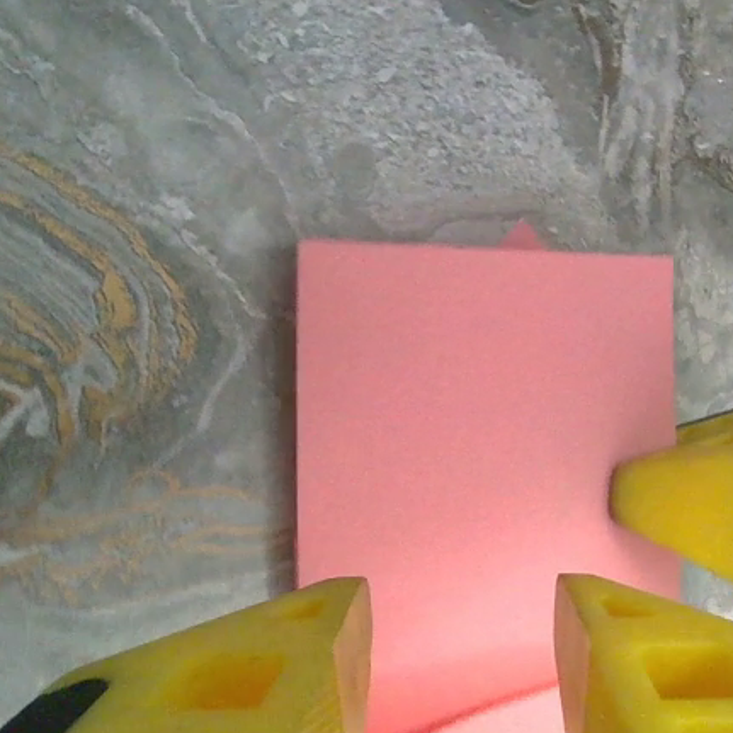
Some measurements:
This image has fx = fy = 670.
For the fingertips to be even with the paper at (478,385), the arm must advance 2.5 in.
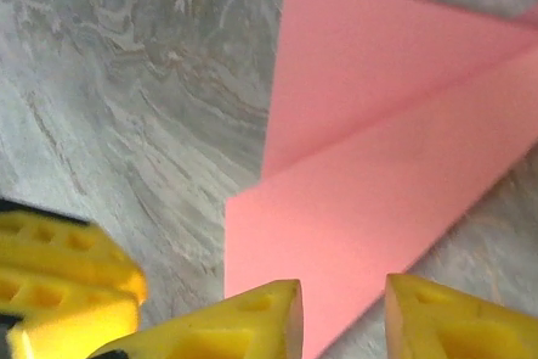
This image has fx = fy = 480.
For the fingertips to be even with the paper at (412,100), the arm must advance 1.5 in.
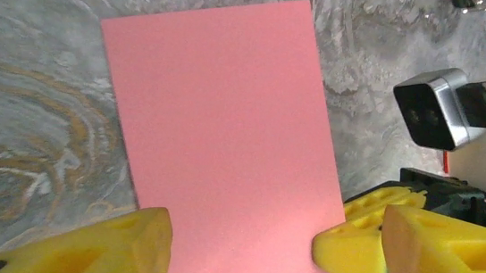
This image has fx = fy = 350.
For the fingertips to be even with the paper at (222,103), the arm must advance 2.8 in.
